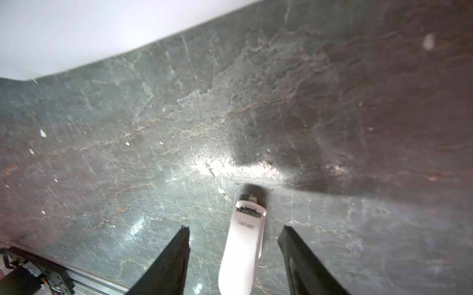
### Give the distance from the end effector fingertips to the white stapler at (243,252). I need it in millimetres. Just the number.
26

